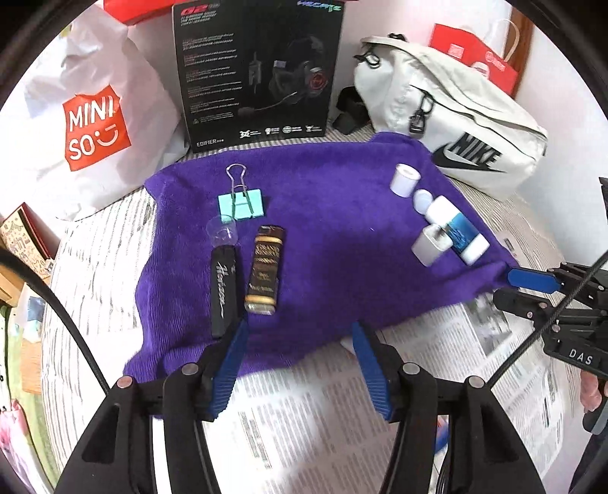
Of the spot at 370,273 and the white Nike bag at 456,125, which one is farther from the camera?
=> white Nike bag at 456,125
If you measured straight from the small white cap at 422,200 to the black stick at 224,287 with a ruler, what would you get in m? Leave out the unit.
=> 0.225
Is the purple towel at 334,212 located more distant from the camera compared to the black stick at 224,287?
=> Yes.
